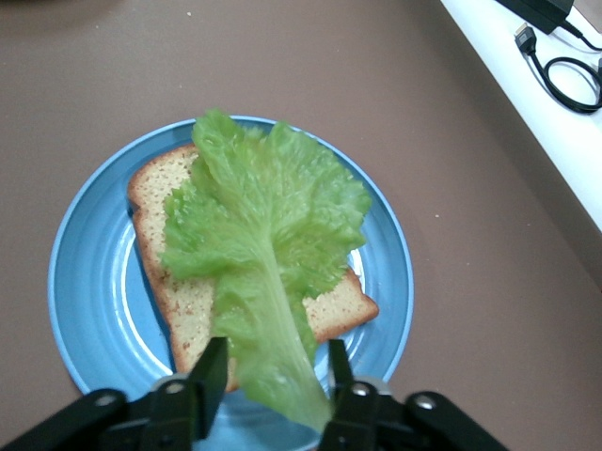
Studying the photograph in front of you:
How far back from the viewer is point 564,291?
0.970 ft

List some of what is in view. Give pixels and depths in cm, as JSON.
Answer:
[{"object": "square brown bread slice", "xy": [188, 310], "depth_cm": 18.4}, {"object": "crinkly green lettuce leaf", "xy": [263, 272], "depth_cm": 17.5}, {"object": "round blue plate", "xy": [85, 281], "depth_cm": 18.6}]

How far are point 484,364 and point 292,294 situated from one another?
0.16 meters

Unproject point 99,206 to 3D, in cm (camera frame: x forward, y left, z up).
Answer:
(20.1, 11.4, 1.2)

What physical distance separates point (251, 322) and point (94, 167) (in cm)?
15.2

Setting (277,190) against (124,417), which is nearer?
(124,417)

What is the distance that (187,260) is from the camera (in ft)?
0.59

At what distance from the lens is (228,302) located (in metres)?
0.17

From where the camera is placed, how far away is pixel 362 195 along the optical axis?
224 millimetres

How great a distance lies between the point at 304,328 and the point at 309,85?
0.22m

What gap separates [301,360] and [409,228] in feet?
0.53

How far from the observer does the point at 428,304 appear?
0.26 metres

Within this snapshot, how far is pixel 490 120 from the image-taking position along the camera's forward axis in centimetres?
36.0

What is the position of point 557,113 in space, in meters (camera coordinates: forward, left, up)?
(0.400, -0.282, 0.126)

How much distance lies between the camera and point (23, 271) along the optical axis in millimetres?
196

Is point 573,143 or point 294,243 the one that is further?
point 573,143

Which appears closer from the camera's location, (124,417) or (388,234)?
(124,417)

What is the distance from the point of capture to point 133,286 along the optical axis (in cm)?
19.9
